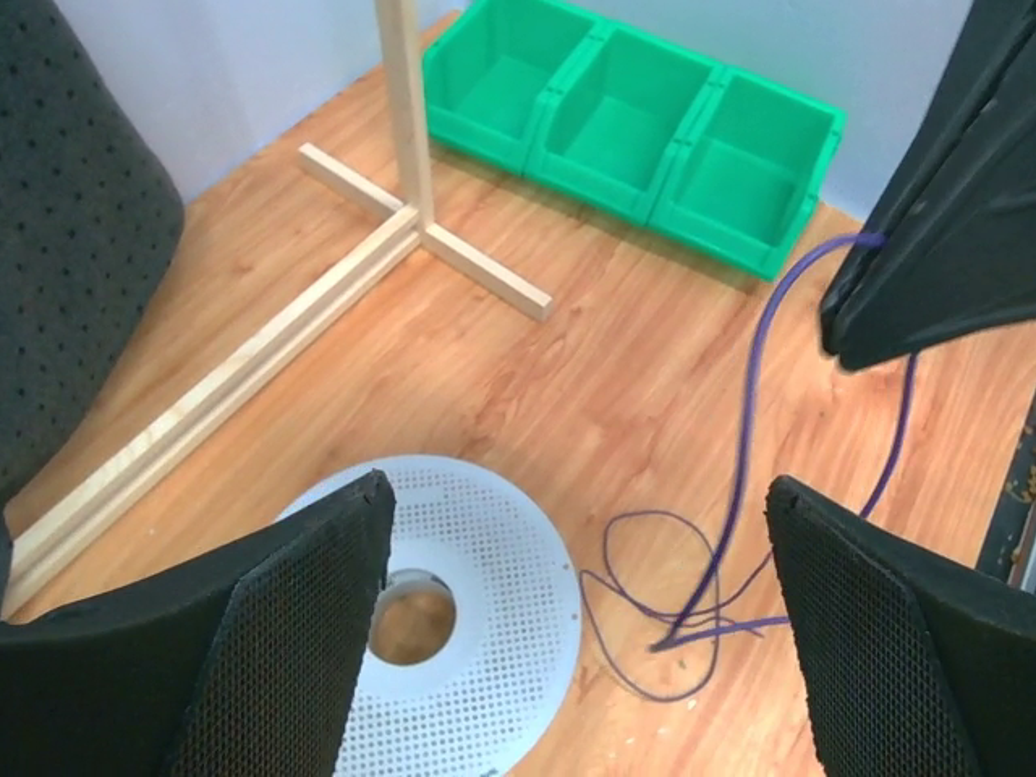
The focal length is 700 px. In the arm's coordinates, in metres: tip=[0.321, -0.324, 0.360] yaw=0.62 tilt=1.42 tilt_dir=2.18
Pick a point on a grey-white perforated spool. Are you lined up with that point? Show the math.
Grey-white perforated spool: pixel (454, 713)
Where the gripper would land if lowered straight down: (538, 690)
Offset right in the image ~ -0.045 m
Offset up in the image ~ -0.013 m
Image right, in the arm's axes = (cos(yaw), sin(yaw)) = (cos(0.62), sin(0.62)) = (0.814, 0.581)
Image up, in the arm's axes = (-sin(yaw), cos(yaw)) = (-0.581, 0.814)
Move = offset right * image right + offset up * image up = -0.045 * (0.814, 0.581) + (-0.013) * (-0.581, 0.814) = (-0.029, -0.037) m
New position = tip + move = (0.321, -0.324) + (-0.029, -0.037) = (0.292, -0.361) m
Length of the move = sqrt((-0.029)**2 + (-0.037)**2) = 0.047 m
Lined up (within 0.02 m)? 0.047 >= 0.02, so no
